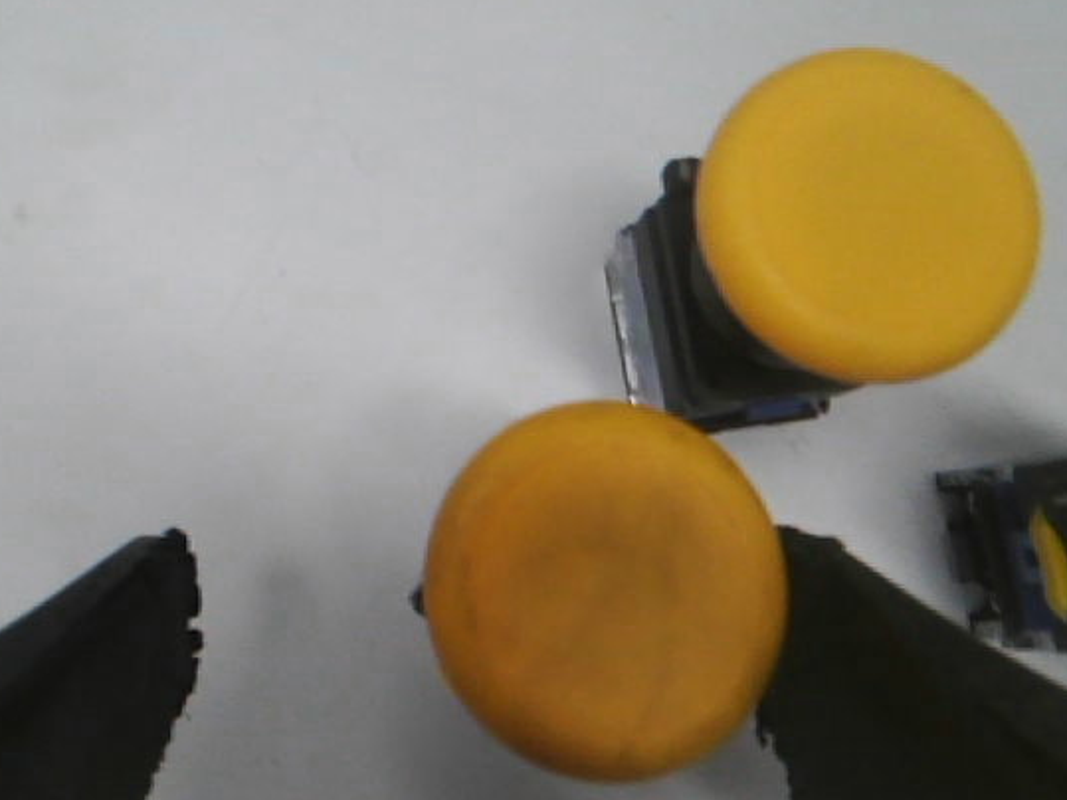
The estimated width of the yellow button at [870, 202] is 3.9 cm.
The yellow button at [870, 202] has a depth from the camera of 10.9 cm.
